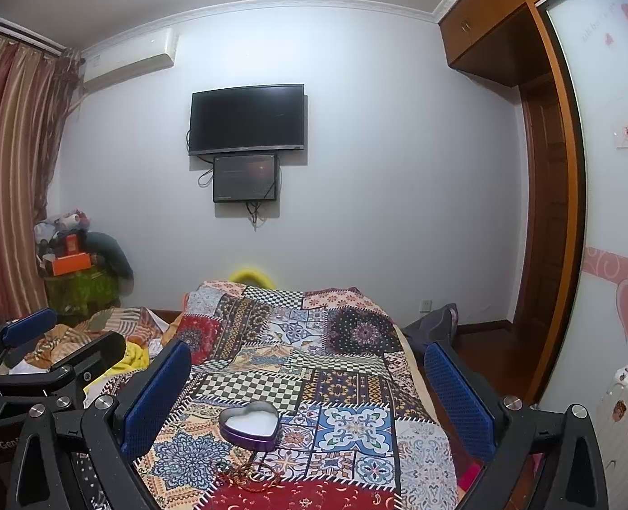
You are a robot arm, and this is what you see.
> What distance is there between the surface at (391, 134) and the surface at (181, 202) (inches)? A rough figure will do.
About 57 inches, straight-line.
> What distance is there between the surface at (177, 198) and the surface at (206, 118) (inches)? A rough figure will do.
About 22 inches, straight-line.
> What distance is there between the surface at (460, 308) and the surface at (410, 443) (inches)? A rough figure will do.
About 71 inches, straight-line.
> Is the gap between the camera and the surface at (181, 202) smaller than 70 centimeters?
no
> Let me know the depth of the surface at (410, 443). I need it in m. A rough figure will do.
About 0.36 meters from the camera.
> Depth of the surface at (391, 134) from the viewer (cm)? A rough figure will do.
Maybe 163 centimeters.
